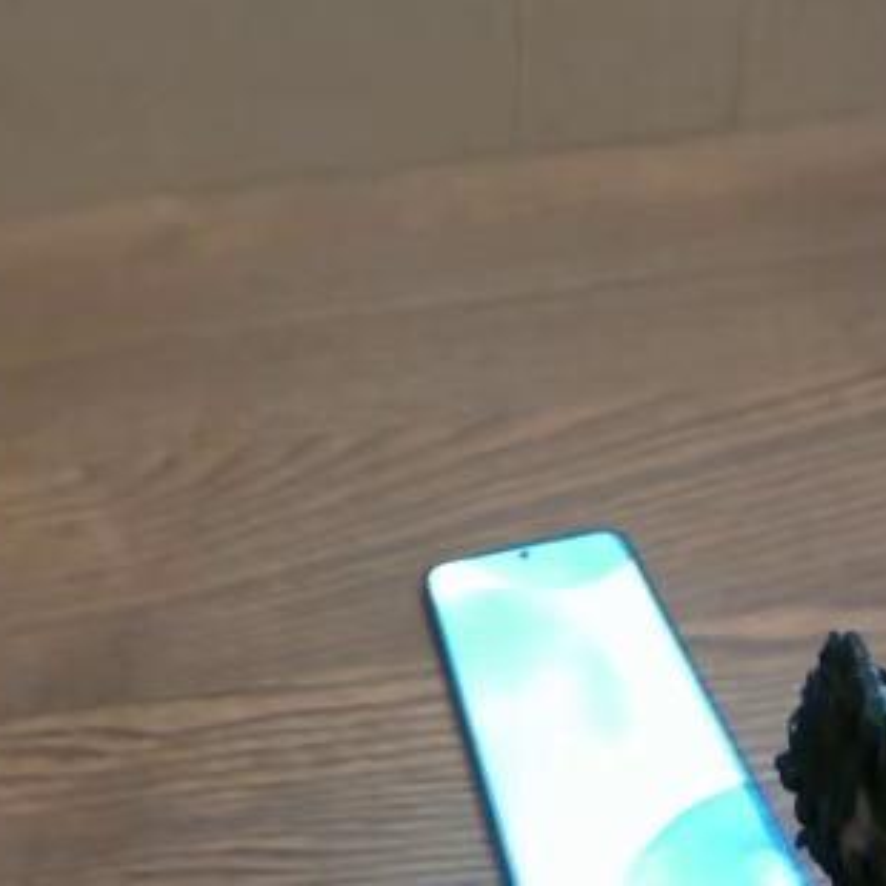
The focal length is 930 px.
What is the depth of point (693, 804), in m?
0.259
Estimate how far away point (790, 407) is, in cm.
39.8
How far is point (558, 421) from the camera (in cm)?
40.2
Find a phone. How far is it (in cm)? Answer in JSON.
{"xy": [621, 790], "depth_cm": 26.4}
